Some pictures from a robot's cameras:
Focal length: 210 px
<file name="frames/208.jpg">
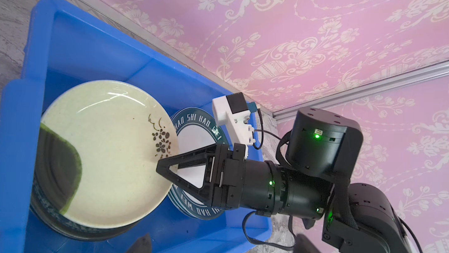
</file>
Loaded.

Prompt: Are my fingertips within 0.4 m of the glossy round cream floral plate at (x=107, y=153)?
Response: yes

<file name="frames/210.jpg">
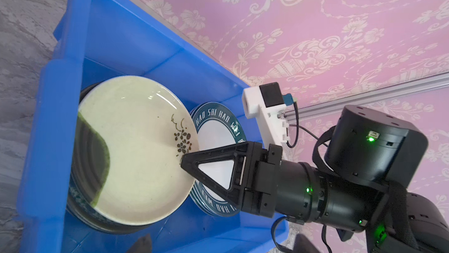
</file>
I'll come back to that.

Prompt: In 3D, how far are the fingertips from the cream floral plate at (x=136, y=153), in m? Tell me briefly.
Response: 0.171 m away.

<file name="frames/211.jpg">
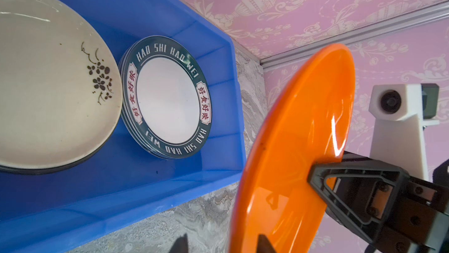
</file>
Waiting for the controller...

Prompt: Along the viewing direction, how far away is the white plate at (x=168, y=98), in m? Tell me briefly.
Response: 0.346 m, roughly.

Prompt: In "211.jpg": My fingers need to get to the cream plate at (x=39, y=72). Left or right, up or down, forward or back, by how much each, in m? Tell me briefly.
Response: Travel 0.176 m left, 0.040 m up and 0.145 m forward.

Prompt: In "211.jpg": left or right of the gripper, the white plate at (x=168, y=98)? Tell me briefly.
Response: Hmm, left.

